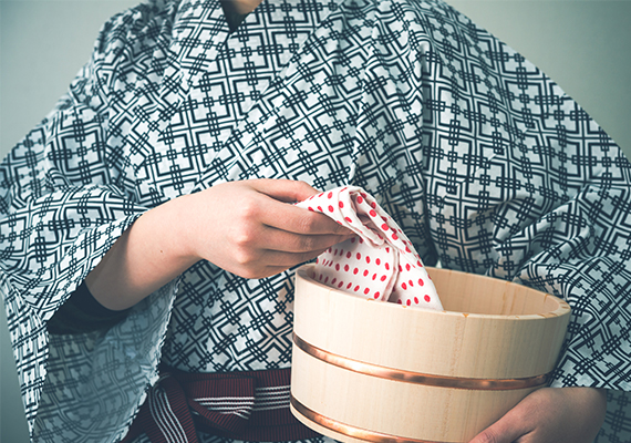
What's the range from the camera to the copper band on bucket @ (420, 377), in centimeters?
about 45.0cm

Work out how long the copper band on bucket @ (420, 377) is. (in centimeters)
about 19.6cm

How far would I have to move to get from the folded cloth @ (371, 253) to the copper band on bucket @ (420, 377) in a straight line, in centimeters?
about 12.7cm

